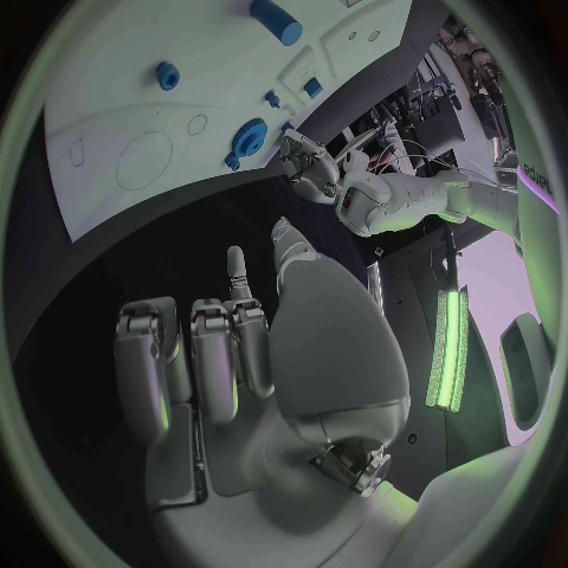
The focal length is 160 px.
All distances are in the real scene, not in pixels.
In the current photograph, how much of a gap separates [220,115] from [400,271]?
2.561 m

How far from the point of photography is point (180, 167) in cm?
15.9

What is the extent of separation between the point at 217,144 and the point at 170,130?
0.083 m

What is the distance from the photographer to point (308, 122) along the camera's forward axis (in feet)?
1.001

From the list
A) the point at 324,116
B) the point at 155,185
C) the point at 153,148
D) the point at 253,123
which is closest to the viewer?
the point at 153,148

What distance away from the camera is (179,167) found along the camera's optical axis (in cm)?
15.8

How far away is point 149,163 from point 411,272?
2570 mm

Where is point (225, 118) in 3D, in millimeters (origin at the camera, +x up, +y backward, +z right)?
(160, -147, -66)

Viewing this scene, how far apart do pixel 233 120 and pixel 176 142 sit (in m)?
0.078

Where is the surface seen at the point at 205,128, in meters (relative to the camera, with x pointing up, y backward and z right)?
(0.143, -0.138, -0.085)

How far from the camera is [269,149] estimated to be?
0.301 metres

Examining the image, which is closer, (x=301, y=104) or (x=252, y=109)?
(x=252, y=109)

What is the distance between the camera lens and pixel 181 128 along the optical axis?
0.372 feet

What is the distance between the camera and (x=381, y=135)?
3.444ft

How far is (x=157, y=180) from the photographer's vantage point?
0.144 meters

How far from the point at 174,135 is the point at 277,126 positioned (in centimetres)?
19.5

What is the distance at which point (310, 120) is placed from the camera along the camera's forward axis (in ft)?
0.979

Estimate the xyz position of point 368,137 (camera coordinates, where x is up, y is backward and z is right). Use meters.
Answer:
(1.102, -1.126, 0.840)

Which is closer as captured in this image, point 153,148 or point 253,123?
point 153,148

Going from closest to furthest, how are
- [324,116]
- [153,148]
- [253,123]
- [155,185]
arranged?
[153,148]
[155,185]
[253,123]
[324,116]

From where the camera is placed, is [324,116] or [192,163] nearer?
[192,163]

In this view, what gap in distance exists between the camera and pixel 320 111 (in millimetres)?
284

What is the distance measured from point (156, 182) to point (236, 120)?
119mm
